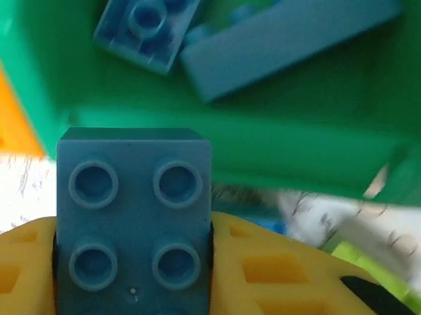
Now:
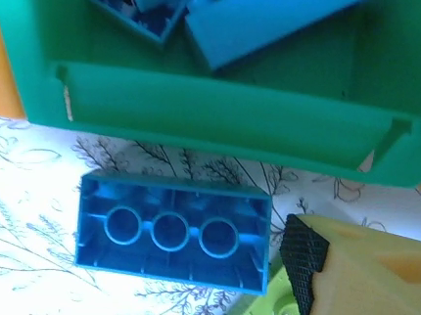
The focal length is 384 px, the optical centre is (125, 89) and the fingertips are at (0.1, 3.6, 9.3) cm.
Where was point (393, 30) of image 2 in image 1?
[396, 53]
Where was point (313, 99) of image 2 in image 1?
[311, 129]
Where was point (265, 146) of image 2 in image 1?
[269, 172]
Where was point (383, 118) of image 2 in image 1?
[383, 146]
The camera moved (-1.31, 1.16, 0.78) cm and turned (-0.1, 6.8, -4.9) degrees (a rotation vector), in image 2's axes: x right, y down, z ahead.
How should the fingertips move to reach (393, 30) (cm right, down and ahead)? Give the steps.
Match in image 1: (396, 53)
Lens distortion: small
With the camera's turn undone = (396, 53) rotated by (0.1, -6.8, 4.9) degrees = (335, 75)
Disparity in x = 335 - 393 = -58 px
Pixels from centre = 335 - 125 = 210 px
Depth = (focal length × move right - pixels from centre × move ahead) / disparity = (384 × (-1.31) - 210 × 0.78) / (-58) = (-503.04 - 163.8) / (-58) = -666.84 / (-58) = 11.5 cm
Right of the camera = (x - centre x) × depth / focal length = (393 - 125) × 11.5 / 384 = 8.0 cm
Down from the camera = (y - centre y) × depth / focal length = (30 - 89) × 11.5 / 384 = -1.8 cm
Offset = (right, down, depth) - fingertips = (8.0, -1.8, 11.5) - (0.1, 3.6, 9.3) = (7.9, -5.4, 2.2) cm
Between the fingers? no
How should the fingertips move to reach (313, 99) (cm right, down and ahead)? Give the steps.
Match in image 1: (311, 129)
Lens distortion: small
With the camera's turn undone = (311, 129) rotated by (0.1, -6.8, 4.9) degrees = (254, 140)
Disparity in x = 254 - 313 = -59 px
Pixels from centre = 254 - 125 = 129 px
Depth = (focal length × move right - pixels from centre × move ahead) / disparity = (384 × (-1.31) - 129 × 0.78) / (-59) = (-503.04 - 100.62) / (-59) = -603.66 / (-59) = 10.2 cm
Right of the camera = (x - centre x) × depth / focal length = (313 - 125) × 10.2 / 384 = 5.0 cm
Down from the camera = (y - centre y) × depth / focal length = (99 - 89) × 10.2 / 384 = 0.3 cm
Offset = (right, down, depth) - fingertips = (5.0, 0.3, 10.2) - (0.1, 3.6, 9.3) = (4.9, -3.3, 0.9) cm
Between the fingers? no
